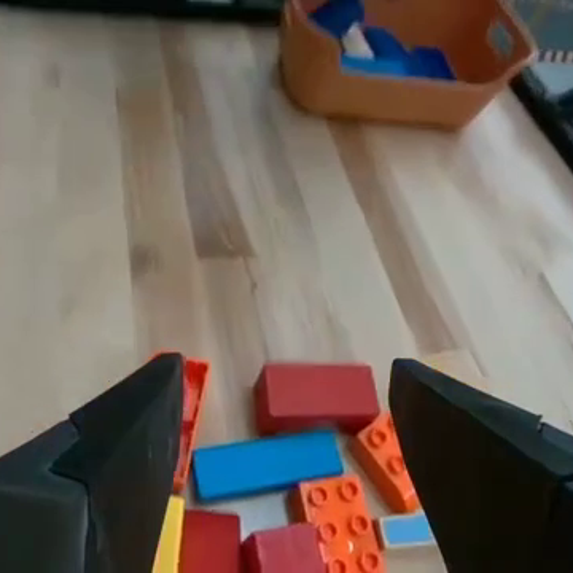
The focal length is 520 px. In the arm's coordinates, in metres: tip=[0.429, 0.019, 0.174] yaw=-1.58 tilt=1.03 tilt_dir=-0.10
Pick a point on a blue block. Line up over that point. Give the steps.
Blue block: at (253, 467)
Going straight down, the gripper lands at: (214, 545)
Offset right in the picture ≈ 0.019 m
Offset up in the picture ≈ 0.035 m
Picture right, in the arm's axes = (cos(yaw), sin(yaw)) = (cos(-1.58), sin(-1.58)) = (-0.009, -1.000)
Picture up, in the arm's axes = (-sin(yaw), cos(yaw)) = (1.000, -0.009)
Move = offset right * picture right + offset up * picture up = 0.019 * (-0.009, -1.000) + 0.035 * (1.000, -0.009) = (0.035, -0.019) m
Goal = tip + move = (0.429, 0.019) + (0.035, -0.019) = (0.464, 0.000) m
Length of the move = sqrt(0.035^2 + (-0.019)^2) = 0.040 m
Lined up already (within 0.02 m)? 0.040 >= 0.02, so no
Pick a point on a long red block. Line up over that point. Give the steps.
Long red block: at (280, 546)
Going straight down, the gripper lands at: (214, 545)
Offset right in the picture ≈ 0.028 m
Offset up in the picture ≈ -0.003 m
Picture right, in the arm's axes = (cos(yaw), sin(yaw)) = (cos(-1.58), sin(-1.58)) = (-0.009, -1.000)
Picture up, in the arm's axes = (-sin(yaw), cos(yaw)) = (1.000, -0.009)
Move = offset right * picture right + offset up * picture up = 0.028 * (-0.009, -1.000) + (-0.003) * (1.000, -0.009) = (-0.003, -0.028) m
Goal = tip + move = (0.429, 0.019) + (-0.003, -0.028) = (0.426, -0.009) m
Length of the move = sqrt((-0.003)^2 + (-0.028)^2) = 0.028 m
Lined up already (within 0.02 m)? 0.028 >= 0.02, so no
